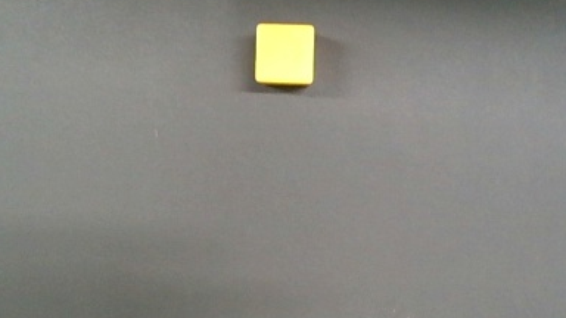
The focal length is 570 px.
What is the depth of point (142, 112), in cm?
54.5
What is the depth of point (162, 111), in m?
0.55
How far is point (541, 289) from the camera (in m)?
0.56
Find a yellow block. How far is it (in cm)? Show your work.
Pixel: (283, 44)
Edge pixels: (283, 84), (286, 23)
Size in the image = sqrt((286 - 283)^2 + (84 - 23)^2) = 61 px
Physical size ≈ 5.2 cm
Distance from the camera = focal length * physical size / size in the image = 570 * 5.2 / 61 = 48.6 cm
